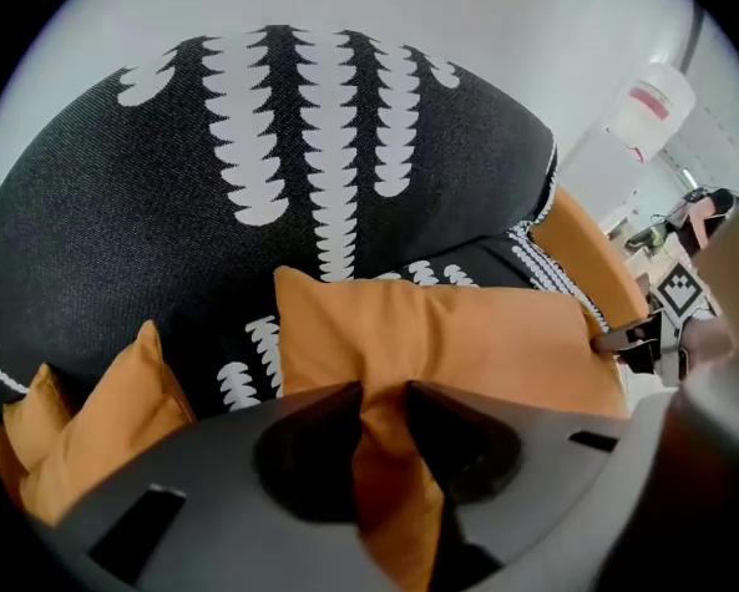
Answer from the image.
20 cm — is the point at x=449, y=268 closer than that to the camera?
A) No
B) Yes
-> A
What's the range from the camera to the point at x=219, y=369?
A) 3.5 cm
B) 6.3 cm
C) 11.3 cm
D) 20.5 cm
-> D
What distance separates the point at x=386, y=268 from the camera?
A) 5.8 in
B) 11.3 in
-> B
